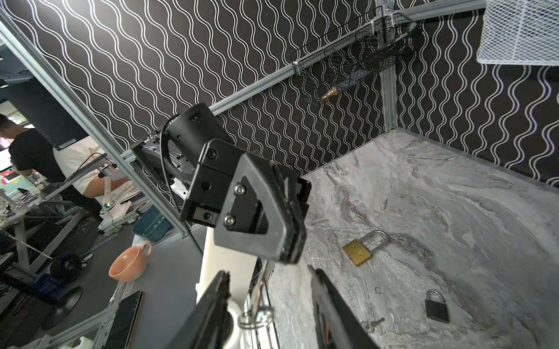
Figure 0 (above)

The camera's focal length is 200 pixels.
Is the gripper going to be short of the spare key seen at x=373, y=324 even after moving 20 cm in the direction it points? nope
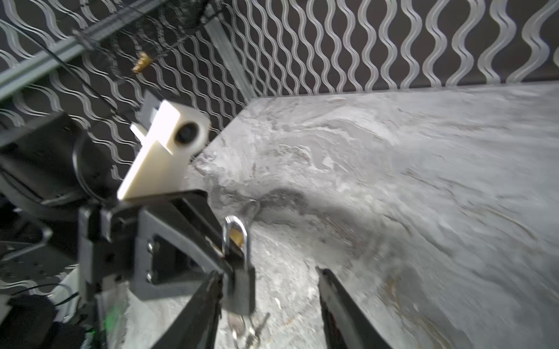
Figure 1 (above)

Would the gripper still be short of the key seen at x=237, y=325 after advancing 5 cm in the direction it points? yep
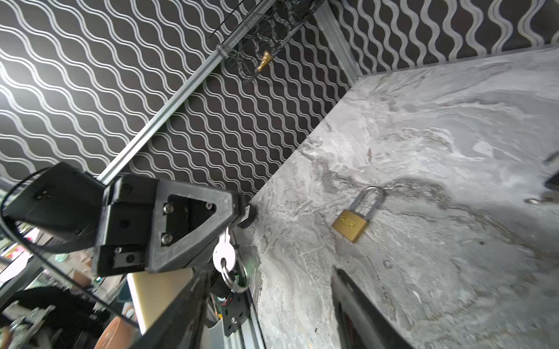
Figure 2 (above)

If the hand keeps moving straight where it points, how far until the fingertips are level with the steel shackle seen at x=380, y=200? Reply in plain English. About 24.7 cm.
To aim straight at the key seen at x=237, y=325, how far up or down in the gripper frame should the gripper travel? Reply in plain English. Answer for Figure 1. A correction of 21.8 cm down.
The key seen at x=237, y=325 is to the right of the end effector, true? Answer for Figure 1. nope
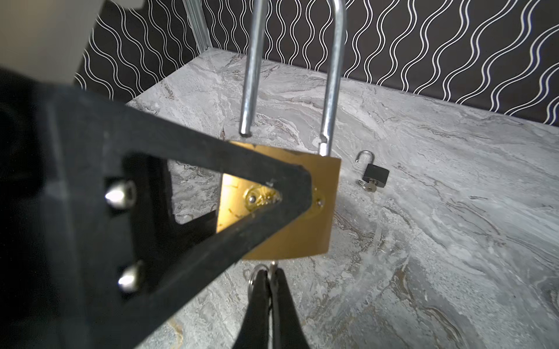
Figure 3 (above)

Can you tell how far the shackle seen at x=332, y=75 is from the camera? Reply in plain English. 8.5 cm.
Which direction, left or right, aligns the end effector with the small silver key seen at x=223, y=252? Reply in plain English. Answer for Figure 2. Easy: left.
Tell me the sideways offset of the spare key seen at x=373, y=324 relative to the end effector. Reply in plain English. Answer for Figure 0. It comes to 21.5 cm right.
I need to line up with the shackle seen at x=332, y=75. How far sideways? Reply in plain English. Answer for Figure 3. Approximately 2.9 cm right.
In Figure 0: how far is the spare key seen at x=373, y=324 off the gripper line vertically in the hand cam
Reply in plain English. Roughly 35.6 cm down.
